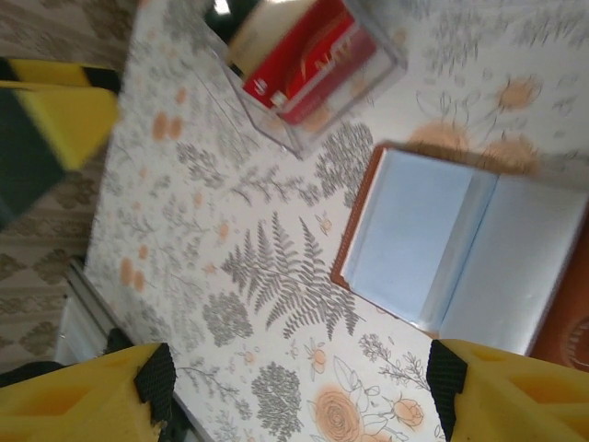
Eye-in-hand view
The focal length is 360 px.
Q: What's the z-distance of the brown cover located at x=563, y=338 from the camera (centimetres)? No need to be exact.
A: 17
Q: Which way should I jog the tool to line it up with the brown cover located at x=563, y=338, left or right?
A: right
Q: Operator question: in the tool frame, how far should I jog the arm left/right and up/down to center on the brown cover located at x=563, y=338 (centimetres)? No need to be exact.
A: right 13, down 5
